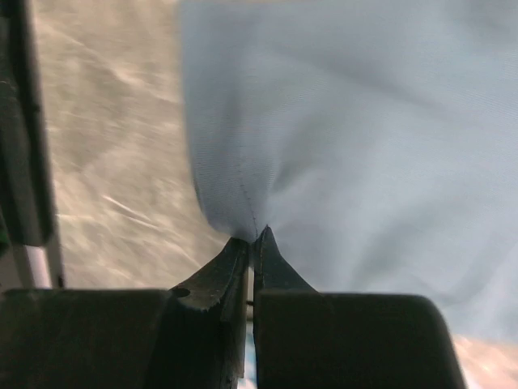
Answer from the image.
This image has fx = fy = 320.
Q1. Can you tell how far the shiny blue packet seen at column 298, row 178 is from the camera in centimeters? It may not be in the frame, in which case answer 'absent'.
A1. absent

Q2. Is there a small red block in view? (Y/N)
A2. N

